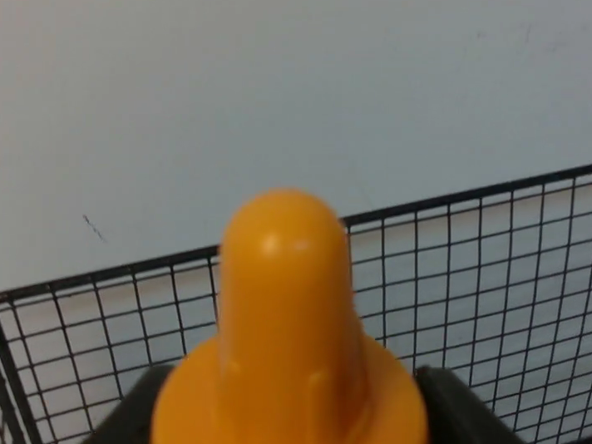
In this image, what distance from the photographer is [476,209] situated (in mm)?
323

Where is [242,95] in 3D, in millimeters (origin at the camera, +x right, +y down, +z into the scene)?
(-20, -47, 280)

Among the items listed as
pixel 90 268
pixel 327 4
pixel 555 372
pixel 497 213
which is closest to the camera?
pixel 327 4

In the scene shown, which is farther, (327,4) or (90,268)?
(90,268)

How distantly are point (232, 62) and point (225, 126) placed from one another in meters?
0.03

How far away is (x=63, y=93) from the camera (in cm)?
25.9

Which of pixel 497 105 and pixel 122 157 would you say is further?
pixel 497 105

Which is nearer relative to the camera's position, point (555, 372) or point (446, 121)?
point (446, 121)

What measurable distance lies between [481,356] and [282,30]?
0.20 metres

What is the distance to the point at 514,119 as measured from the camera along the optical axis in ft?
1.06

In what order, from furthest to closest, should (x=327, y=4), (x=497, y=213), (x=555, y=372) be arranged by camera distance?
(x=555, y=372), (x=497, y=213), (x=327, y=4)

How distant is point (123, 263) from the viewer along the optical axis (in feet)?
0.99

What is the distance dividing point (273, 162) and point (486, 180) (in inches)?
4.00

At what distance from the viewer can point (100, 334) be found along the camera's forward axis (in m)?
0.31

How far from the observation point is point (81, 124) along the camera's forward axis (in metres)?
0.27

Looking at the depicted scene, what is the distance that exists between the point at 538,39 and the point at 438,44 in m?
0.04

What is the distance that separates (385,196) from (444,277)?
5.1cm

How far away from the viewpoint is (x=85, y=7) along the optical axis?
248 millimetres

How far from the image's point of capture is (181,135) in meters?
0.28

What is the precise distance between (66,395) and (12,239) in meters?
0.08

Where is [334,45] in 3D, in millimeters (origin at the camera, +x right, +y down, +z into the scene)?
(14, -65, 280)

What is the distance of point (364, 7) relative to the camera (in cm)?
27.5

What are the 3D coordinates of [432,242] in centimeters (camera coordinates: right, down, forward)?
(5.9, 0.9, 32.7)
